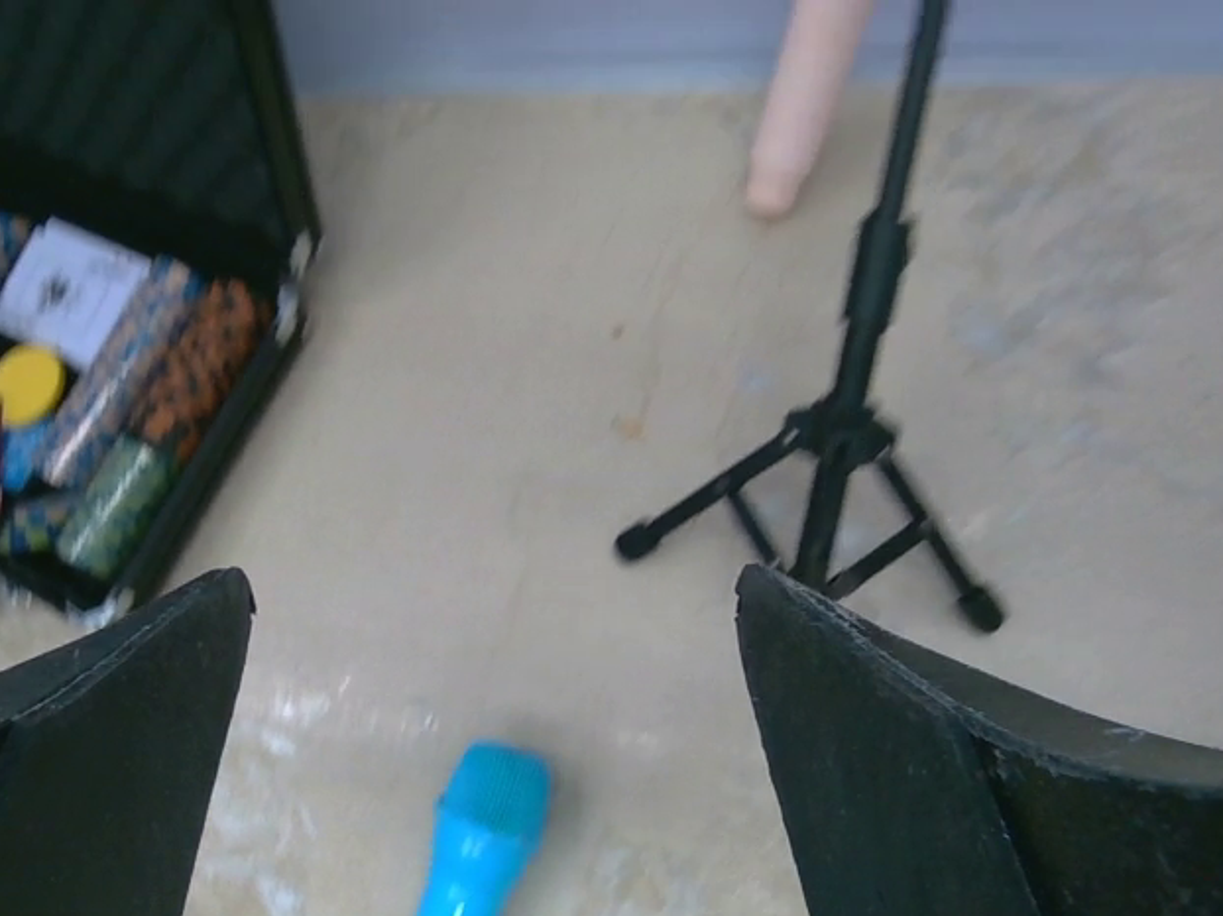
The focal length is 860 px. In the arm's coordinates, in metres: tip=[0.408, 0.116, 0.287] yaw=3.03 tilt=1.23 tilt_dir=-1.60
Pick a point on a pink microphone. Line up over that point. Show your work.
Pink microphone: at (801, 67)
Going straight down, the gripper lands at: (623, 768)
Gap right in the picture ≈ 0.110 m
Gap up in the picture ≈ 0.296 m
Picture right, in the arm's axes = (cos(yaw), sin(yaw)) = (cos(3.03), sin(3.03)) = (-0.994, 0.111)
Picture up, in the arm's axes = (-sin(yaw), cos(yaw)) = (-0.111, -0.994)
Move = gap right * picture right + gap up * picture up = 0.110 * (-0.994, 0.111) + 0.296 * (-0.111, -0.994) = (-0.142, -0.282) m
New position = tip + move = (0.408, 0.116) + (-0.142, -0.282) = (0.266, -0.166) m
Distance to move = sqrt((-0.142)^2 + (-0.282)^2) = 0.316 m
Lined up before moving (within 0.02 m)? 0.316 >= 0.02, so no
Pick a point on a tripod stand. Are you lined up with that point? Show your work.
Tripod stand: at (836, 431)
Going straight down, the gripper lands at: (623, 768)
Gap right in the picture ≈ 0.095 m
Gap up in the picture ≈ 0.109 m
Picture right, in the arm's axes = (cos(yaw), sin(yaw)) = (cos(3.03), sin(3.03)) = (-0.994, 0.111)
Picture up, in the arm's axes = (-sin(yaw), cos(yaw)) = (-0.111, -0.994)
Move = gap right * picture right + gap up * picture up = 0.095 * (-0.994, 0.111) + 0.109 * (-0.111, -0.994) = (-0.107, -0.098) m
New position = tip + move = (0.408, 0.116) + (-0.107, -0.098) = (0.301, 0.018) m
Distance to move = sqrt((-0.107)^2 + (-0.098)^2) = 0.145 m
Lined up (within 0.02 m)? 0.145 >= 0.02, so no
